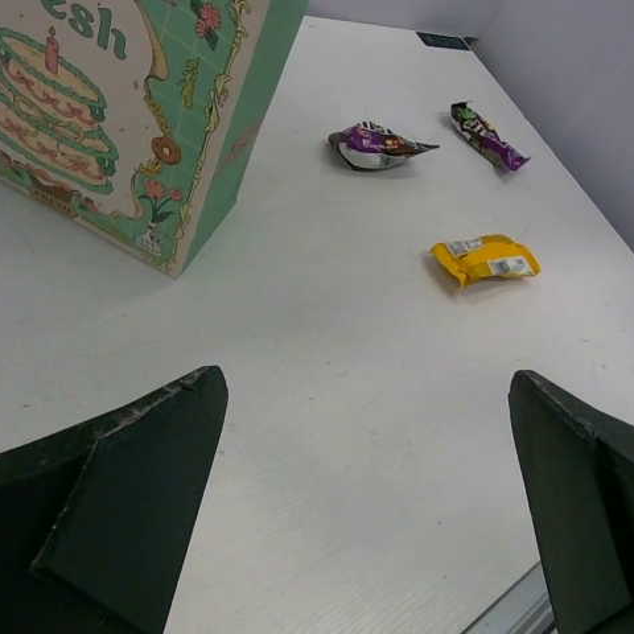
In gripper-forward terms, how far away is the dark packet at [369, 145] from the tips, in m? Roughly 0.409 m ahead of the tips.
